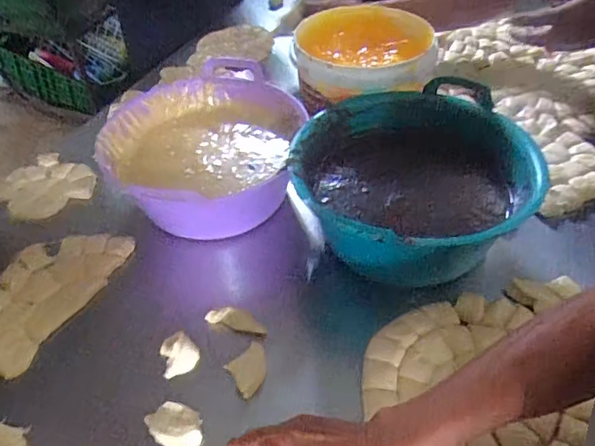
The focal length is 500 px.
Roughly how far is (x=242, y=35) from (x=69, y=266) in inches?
25.21

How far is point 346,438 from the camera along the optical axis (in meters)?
0.407

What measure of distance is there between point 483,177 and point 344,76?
9.60 inches

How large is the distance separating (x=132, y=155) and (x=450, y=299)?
1.583 ft

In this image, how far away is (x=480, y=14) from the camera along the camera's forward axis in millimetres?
1076

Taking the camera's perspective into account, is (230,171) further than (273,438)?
Yes

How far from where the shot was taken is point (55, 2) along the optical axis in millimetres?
2151

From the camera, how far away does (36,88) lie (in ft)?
8.173

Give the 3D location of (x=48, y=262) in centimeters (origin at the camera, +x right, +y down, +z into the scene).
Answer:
(-33.6, 5.3, 67.8)

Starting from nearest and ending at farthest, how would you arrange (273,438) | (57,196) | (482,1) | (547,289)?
(273,438), (547,289), (57,196), (482,1)

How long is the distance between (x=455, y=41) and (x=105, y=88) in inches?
70.46

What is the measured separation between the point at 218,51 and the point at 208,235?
22.44 inches

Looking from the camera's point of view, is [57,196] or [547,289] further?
[57,196]

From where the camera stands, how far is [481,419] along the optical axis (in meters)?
0.394

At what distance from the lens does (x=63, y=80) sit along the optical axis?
2333 mm

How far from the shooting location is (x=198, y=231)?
691mm

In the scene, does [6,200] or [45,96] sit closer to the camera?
[6,200]

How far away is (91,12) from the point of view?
224.5cm

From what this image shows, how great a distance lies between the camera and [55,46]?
7.770ft

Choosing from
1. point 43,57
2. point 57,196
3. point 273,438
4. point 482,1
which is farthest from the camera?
point 43,57

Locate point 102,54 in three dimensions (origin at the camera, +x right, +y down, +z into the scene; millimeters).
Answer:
(-964, -836, 2497)

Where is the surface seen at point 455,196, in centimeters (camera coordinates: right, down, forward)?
(20.4, -3.5, 64.9)

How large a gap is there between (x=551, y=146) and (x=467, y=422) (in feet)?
1.935
